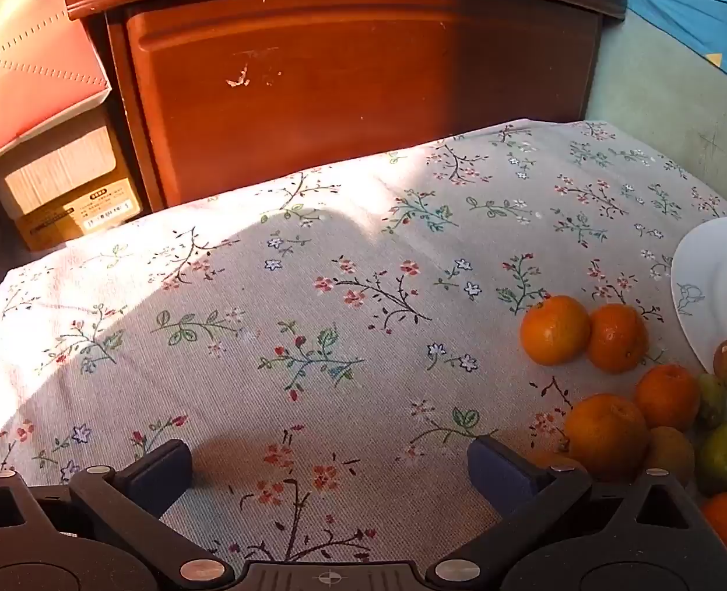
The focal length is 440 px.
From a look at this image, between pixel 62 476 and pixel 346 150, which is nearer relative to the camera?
pixel 62 476

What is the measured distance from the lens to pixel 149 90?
0.741 feet

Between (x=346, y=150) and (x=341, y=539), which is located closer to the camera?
(x=341, y=539)

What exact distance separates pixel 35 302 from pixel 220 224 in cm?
12.4

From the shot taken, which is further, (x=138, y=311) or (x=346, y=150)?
(x=346, y=150)

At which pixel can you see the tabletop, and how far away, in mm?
(271, 297), 210 mm

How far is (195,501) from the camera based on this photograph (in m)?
0.132

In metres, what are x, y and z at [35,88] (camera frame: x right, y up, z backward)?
(-0.234, 0.161, -0.225)

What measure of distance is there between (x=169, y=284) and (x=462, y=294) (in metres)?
0.151

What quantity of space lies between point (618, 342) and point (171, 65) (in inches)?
11.11

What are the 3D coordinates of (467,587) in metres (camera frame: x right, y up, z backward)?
(0.017, -0.044, -0.055)

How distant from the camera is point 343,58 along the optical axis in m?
0.271

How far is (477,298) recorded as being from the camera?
215 millimetres

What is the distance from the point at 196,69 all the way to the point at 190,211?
9.4 centimetres

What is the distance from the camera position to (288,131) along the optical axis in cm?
28.8

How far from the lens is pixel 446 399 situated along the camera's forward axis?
0.171 m

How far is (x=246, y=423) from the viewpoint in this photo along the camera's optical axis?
15.8 centimetres

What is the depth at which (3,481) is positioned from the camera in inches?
2.60
